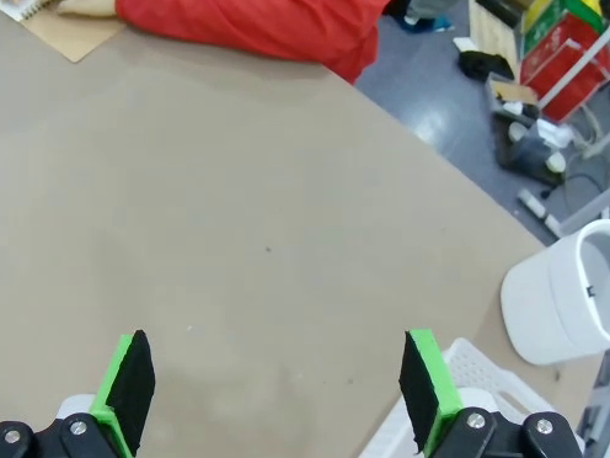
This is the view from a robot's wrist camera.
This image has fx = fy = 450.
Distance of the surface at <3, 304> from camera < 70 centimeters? yes
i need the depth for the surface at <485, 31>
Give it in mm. It's about 2149 millimeters away.
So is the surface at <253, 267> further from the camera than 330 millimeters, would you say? yes
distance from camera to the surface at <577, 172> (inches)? It's 76.1 inches away.
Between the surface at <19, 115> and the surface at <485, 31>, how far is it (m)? roughly 2.362 meters
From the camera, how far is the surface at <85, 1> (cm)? 48.7 centimeters from the camera.
